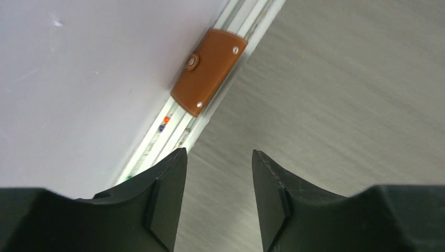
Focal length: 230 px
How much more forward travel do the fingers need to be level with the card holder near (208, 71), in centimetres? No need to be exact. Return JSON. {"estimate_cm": 14}
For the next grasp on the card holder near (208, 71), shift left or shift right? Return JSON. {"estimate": "left"}
